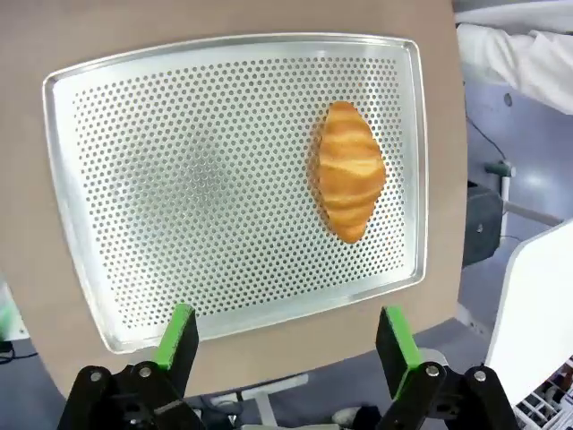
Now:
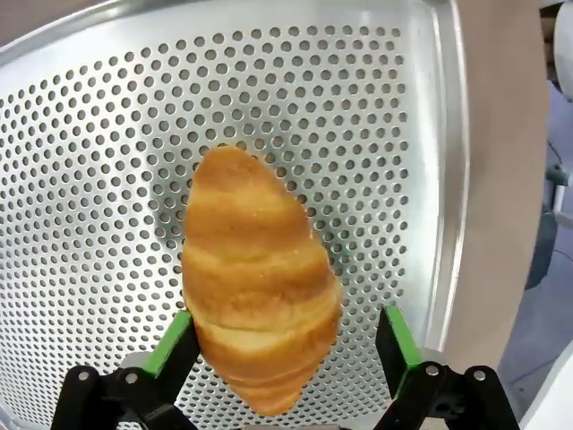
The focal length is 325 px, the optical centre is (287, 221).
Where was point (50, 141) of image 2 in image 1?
[238, 93]
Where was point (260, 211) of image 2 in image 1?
[355, 124]
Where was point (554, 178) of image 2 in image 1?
[498, 171]
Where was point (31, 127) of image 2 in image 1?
[225, 84]
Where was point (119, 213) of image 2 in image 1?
[275, 133]
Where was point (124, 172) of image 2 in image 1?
[280, 112]
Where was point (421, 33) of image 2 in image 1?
[403, 61]
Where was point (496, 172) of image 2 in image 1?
[440, 124]
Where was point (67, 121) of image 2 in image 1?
[250, 84]
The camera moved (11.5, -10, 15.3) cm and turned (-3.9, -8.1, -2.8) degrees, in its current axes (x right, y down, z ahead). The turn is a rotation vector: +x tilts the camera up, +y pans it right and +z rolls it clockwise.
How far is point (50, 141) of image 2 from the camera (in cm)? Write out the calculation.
Same point in image 1: (238, 93)
Lens distortion: too large to triangulate
Depth by eye ≈ 12.5 cm
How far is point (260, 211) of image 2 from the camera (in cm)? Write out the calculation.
Same point in image 1: (355, 124)
Lens distortion: small
Without the rotation = (355, 124) rotated by (3.9, 8.1, 2.8) degrees = (413, 99)
Parallax in x = 413 - 260 = 153 px
Pixels from centre = 413 - 287 = 126 px
Depth = (focal length · move right - pixels from centre · move ahead) / parallax = (325 · 11.5 - 126 · 15.3) / 153 = (3737.5 - 1927.8) / 153 = 1809.7 / 153 = 11.8 cm
